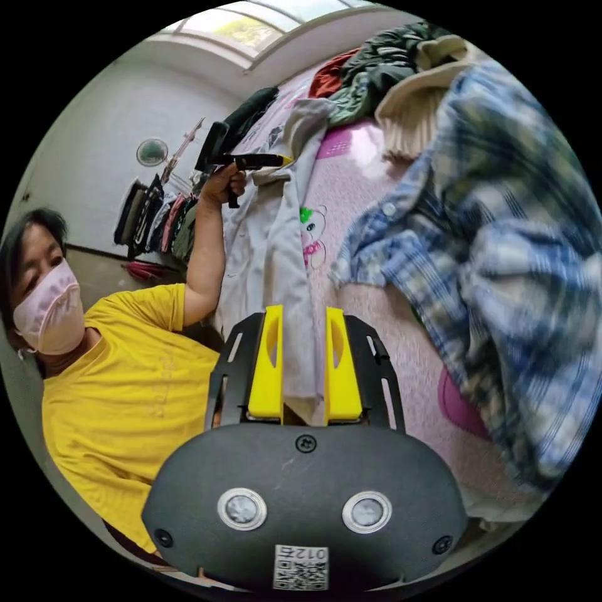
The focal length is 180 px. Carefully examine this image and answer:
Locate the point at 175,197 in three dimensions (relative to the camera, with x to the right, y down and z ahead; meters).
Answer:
(-0.743, -0.637, 0.746)

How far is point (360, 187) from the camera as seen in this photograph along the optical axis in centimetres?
19.9

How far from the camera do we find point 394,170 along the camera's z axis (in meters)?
0.168

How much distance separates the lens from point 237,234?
1.175 feet

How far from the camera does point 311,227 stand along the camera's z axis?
0.794 ft

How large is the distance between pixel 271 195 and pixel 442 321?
0.361 metres

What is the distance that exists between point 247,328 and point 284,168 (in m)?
0.349

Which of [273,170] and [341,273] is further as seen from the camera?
[273,170]

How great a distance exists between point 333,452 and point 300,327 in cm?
17.8

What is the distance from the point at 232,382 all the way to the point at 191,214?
953 millimetres

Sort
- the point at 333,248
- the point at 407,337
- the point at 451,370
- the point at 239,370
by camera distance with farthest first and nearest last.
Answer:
the point at 333,248 > the point at 407,337 > the point at 451,370 > the point at 239,370

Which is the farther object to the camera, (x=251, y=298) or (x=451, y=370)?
(x=251, y=298)

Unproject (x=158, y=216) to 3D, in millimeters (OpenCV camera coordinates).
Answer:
(-811, -505, 711)

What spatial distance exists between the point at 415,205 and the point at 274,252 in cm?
19.5

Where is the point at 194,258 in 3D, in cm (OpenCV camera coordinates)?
(-23.5, -10.3, 32.8)

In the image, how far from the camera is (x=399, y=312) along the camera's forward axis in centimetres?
15.1

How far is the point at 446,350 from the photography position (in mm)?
114

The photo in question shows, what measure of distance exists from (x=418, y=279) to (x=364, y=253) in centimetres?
6.7

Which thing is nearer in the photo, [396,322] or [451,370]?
[451,370]

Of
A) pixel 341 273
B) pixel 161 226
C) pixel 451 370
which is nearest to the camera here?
pixel 451 370

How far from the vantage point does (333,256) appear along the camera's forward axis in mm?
208

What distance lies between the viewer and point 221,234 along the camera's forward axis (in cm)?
34.8

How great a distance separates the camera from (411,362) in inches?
5.33
